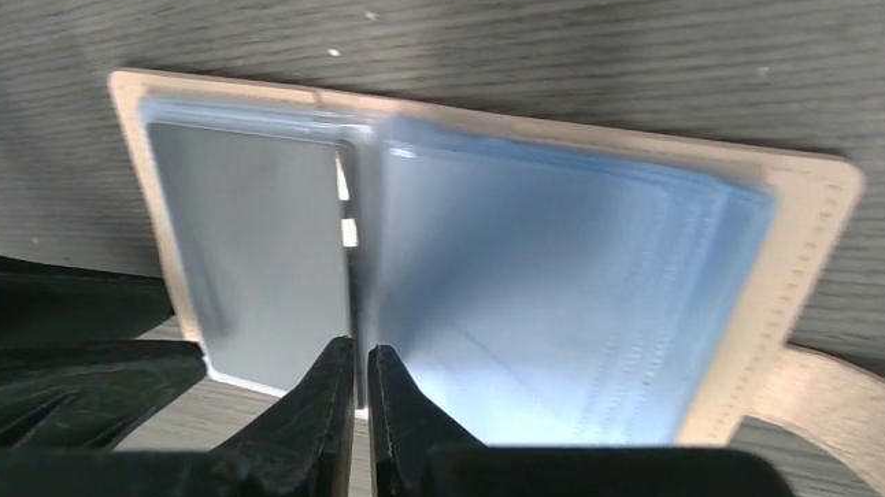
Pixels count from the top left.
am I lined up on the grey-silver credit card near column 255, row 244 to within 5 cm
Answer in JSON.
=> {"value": true}
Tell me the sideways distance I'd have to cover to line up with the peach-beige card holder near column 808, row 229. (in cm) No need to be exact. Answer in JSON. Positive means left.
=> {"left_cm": -8}
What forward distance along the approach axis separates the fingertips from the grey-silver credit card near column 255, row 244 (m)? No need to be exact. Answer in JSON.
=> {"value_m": 0.03}
